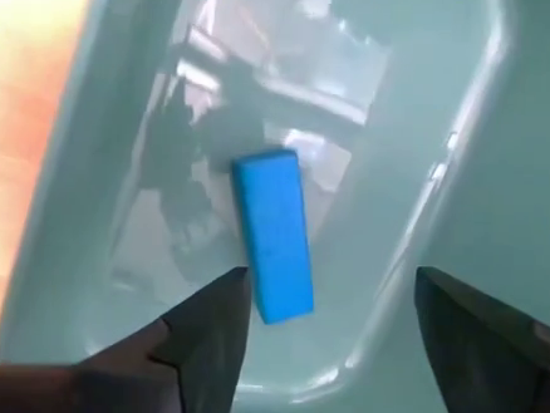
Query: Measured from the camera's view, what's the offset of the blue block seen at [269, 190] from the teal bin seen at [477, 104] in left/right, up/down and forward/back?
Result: left 10.2 cm; down 4.5 cm; back 4.4 cm
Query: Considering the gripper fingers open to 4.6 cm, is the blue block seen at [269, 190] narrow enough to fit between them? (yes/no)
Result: yes
